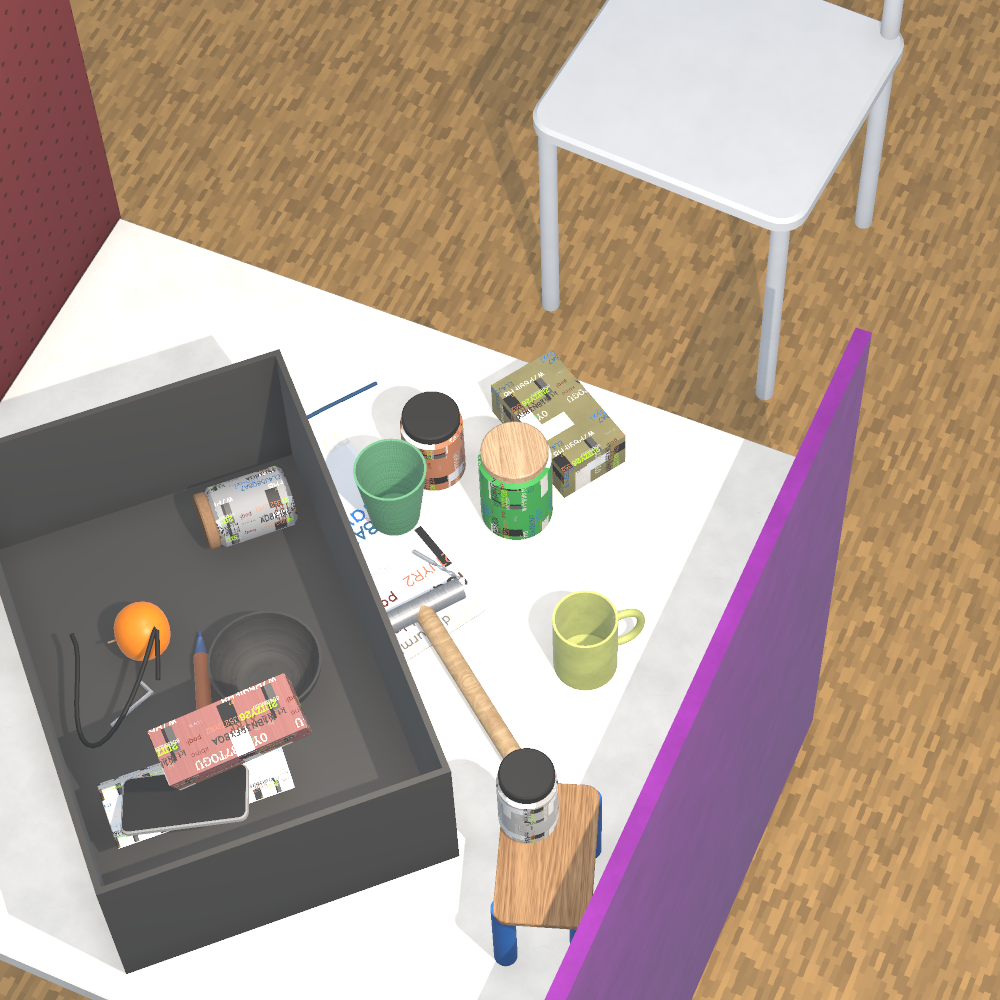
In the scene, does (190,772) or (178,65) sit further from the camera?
(178,65)

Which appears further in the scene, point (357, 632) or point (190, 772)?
point (357, 632)

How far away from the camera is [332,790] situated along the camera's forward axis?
3.157 meters

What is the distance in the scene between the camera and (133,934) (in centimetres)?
296.9

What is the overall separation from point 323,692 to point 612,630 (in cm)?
35.3

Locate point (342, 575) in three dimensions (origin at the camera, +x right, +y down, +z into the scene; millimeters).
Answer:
(-192, 92, 3290)

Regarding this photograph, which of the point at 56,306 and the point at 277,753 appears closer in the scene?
the point at 277,753

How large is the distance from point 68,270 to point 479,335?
3.158 feet

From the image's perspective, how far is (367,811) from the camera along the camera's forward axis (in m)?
2.930

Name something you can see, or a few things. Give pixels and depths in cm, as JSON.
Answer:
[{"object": "box", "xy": [229, 732], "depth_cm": 292.5}, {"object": "jar", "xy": [436, 437], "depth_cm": 327.5}]

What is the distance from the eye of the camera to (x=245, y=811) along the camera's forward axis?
300.8cm

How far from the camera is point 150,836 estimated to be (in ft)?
10.077

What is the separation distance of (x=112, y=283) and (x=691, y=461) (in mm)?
805

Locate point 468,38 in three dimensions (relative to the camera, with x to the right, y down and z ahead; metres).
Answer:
(-0.054, -0.797, 4.671)

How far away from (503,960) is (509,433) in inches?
24.99

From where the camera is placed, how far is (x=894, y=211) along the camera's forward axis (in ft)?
14.590

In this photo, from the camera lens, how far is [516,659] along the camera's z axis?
10.646 ft

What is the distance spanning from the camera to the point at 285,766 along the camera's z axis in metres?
3.097
